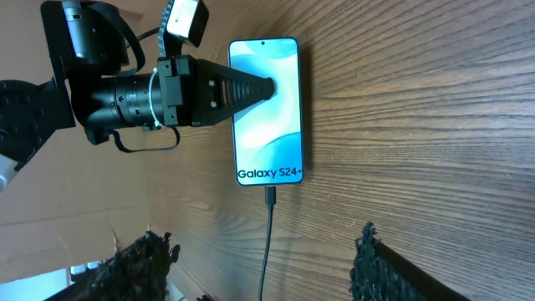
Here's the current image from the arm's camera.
Input: Are my fingertips within 49 cm of the phone?
Output: Yes
